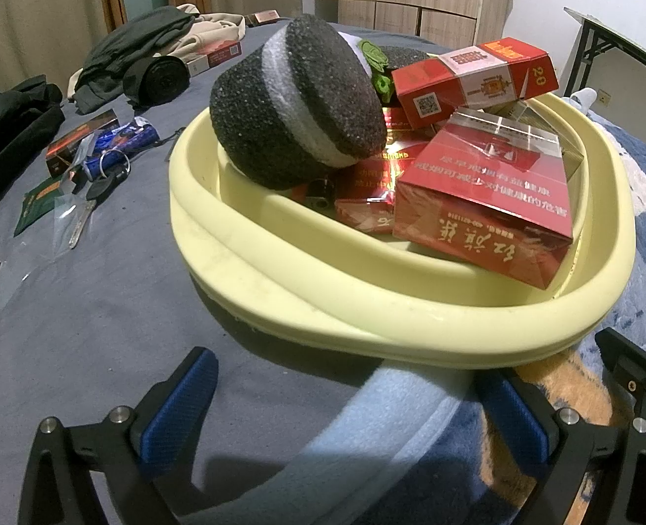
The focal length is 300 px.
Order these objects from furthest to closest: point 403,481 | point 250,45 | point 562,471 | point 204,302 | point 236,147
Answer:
point 250,45, point 204,302, point 236,147, point 403,481, point 562,471

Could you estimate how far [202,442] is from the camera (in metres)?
0.088

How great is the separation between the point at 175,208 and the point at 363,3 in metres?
2.225

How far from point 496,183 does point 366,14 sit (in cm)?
221.9

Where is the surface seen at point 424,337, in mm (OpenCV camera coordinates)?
(25, 18, 70)

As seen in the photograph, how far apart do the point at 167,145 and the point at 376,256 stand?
0.211 m

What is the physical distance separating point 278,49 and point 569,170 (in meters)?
0.160

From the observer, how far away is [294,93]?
0.278 ft

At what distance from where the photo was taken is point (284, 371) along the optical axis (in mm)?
104

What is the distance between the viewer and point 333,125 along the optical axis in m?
0.088

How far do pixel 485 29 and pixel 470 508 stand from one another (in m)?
1.967

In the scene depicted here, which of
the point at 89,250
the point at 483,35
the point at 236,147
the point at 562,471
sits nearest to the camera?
the point at 562,471

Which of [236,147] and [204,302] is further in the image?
[204,302]

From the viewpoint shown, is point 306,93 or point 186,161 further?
point 186,161

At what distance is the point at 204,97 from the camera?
0.269 meters

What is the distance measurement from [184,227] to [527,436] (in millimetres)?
133

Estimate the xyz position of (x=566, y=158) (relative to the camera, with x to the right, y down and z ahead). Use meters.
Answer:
(0.139, -0.061, 0.126)

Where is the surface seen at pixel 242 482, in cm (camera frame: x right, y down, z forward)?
(-2.8, 7.3, 7.9)

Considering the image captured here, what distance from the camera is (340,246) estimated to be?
0.317 ft

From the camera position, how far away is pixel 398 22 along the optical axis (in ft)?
4.673

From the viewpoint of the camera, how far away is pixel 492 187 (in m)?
0.077

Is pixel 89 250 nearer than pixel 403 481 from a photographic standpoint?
No

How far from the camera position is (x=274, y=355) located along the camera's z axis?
108 millimetres
